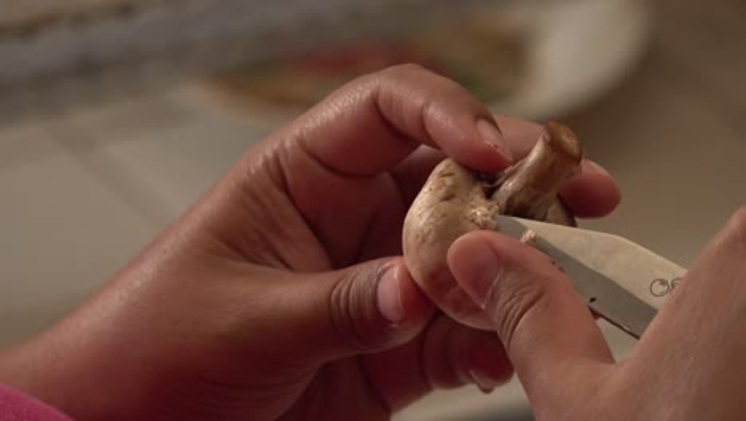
* **the spot at pixel (625, 265) depth value (centimetres):** 46.0
* **estimated depth of the knife (centimetres):** 46.0
* **range delta the spot at pixel (179, 321) minus the spot at pixel (518, 220) (centimetres):** 8.2
* **the mushroom z-depth (centimetres):** 48.3
* **3D dist the knife at (604, 270) to the spot at pixel (625, 265) (centimetres):** 0.5
* **the mushroom stem depth (centimetres):** 48.1
* **the spot at pixel (362, 342) depth value (centimetres):** 52.8
* **the mushroom stem at (539, 174) distance from the mushroom at (479, 211) (centimetres):** 1.7
